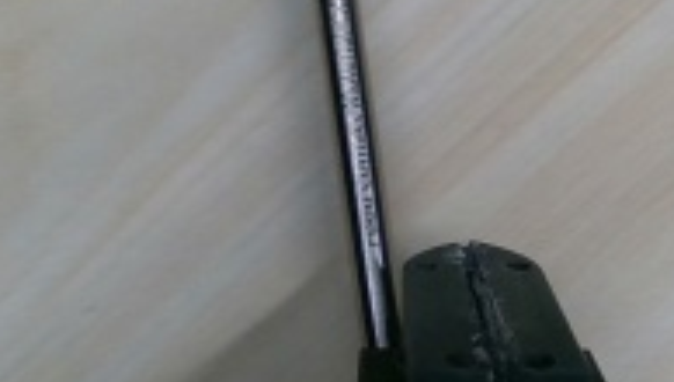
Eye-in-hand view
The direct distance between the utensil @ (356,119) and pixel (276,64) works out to 18 millimetres.
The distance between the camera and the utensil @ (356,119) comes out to 122 millimetres.
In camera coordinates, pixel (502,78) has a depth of 128 millimetres.
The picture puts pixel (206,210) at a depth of 125 millimetres.
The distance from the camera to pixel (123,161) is 128 millimetres.
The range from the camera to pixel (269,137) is 127 millimetres.
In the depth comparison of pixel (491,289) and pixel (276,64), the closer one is pixel (491,289).
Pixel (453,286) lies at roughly 91 millimetres from the camera.
